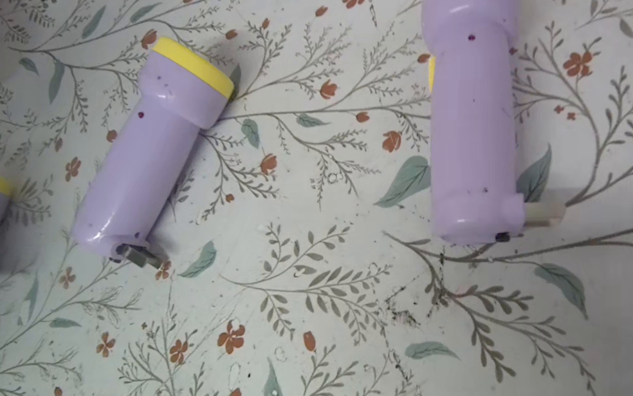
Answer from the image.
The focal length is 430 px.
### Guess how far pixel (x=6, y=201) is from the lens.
37.8cm.

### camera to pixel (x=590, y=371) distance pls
14.5cm.

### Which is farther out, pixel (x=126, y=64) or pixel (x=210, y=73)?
Pixel (x=126, y=64).

